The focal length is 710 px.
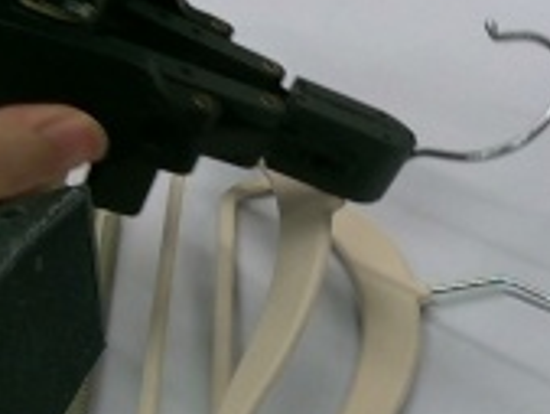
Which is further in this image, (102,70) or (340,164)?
(340,164)

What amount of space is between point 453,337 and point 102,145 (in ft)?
0.433

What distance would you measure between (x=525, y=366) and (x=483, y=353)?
0.046 ft

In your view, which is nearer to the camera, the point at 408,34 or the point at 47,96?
the point at 47,96

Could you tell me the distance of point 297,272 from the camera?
9.26 inches

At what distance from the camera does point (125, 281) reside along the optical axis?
29.0 centimetres

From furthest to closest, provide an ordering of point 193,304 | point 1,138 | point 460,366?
point 193,304 → point 460,366 → point 1,138

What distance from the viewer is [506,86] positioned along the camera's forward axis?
0.323 meters

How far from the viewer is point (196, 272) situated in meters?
0.284

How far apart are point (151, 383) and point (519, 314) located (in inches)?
5.02

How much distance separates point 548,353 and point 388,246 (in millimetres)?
69

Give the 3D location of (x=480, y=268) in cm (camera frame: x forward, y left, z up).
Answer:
(25.2, -7.4, -2.2)

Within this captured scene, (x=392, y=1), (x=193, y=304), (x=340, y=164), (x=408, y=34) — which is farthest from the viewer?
(x=392, y=1)

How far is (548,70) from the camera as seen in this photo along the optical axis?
1.061 feet

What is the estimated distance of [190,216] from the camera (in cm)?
30.8

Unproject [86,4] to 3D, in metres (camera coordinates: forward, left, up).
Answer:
(0.181, 0.047, 0.051)

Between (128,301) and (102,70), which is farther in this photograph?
(128,301)

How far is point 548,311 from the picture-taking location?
9.13 inches

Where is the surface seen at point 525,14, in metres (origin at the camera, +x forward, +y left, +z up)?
(0.362, -0.134, 0.103)

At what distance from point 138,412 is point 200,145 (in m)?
0.109

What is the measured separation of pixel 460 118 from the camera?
0.314 metres

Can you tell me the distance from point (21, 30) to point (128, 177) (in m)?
0.044

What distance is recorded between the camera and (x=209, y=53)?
0.661ft
